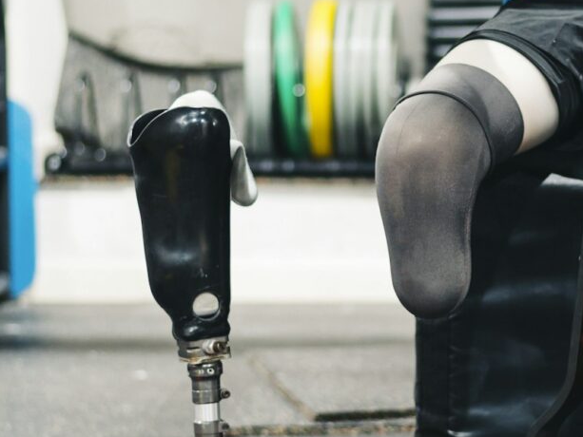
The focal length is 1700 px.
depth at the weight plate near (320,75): 467.6 cm.
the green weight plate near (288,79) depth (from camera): 472.8 cm.
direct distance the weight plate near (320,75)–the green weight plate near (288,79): 10.7 cm.
